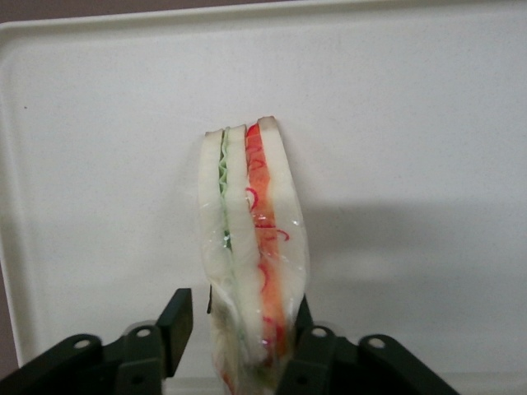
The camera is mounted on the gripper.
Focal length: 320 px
(1) As the gripper's camera sees it, which way, up or down, to aim at the sandwich located at (251, 247)? Answer in a sentence.
Solution: Move up in the image.
(2) How far forward is the tray located at (428, 164), measured from the fingertips along where the gripper points in centimetres? Tell me briefly.
Solution: Something like 5.3 centimeters.
(3) Should the hand be moved left or right to match up with the tray located at (428, 164)? Tell me briefly.
Solution: Right.
(4) how far is the sandwich located at (251, 247) off the gripper centerline, left or right in centimetres? Answer in a sentence.
Solution: That's 0.6 centimeters to the right.
